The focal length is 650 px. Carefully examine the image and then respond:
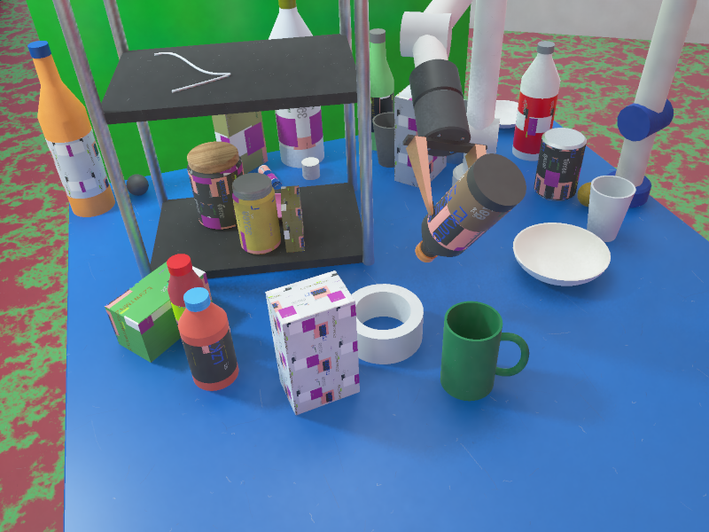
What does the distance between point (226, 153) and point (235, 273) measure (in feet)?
0.637

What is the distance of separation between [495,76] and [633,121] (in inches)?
9.11

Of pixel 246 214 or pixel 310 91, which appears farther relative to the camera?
pixel 246 214

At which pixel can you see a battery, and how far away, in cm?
[268,172], 122.6 cm

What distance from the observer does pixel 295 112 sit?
1.201 metres

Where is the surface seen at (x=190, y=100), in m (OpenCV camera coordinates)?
(-0.215, -0.217, 0.853)

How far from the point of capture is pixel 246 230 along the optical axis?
3.300 ft

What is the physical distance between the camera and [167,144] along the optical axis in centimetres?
161.3

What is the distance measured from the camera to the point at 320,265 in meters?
1.033

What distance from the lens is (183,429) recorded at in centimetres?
80.0

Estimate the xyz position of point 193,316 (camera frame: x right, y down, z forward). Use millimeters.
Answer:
(-194, 61, 782)

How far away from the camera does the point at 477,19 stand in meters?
1.004

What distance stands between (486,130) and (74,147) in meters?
0.694

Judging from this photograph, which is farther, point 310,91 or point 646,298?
point 646,298

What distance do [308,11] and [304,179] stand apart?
518 millimetres

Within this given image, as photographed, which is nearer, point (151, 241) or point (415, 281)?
point (415, 281)

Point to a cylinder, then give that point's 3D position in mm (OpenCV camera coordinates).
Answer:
[310,168], at (-83, -183, 1224)

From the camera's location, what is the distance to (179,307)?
0.849 metres

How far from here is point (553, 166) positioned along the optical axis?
1110 mm
